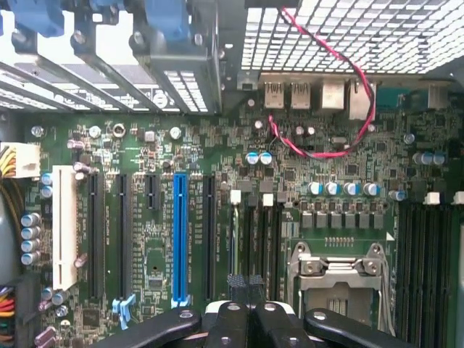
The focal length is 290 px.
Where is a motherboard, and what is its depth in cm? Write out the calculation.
Location: (189, 203)
Opposite edges: (41, 226), (400, 209)
Span in the image = √((400 - 41)² + (226 - 209)²) = 359 px
Real span ≈ 26.9 cm
Distance from the camera = focal length × real span / span in the image = 290 × 26.9 / 359 = 21.7 cm
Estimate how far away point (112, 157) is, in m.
0.210
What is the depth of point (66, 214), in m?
0.200
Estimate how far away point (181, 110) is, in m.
0.197
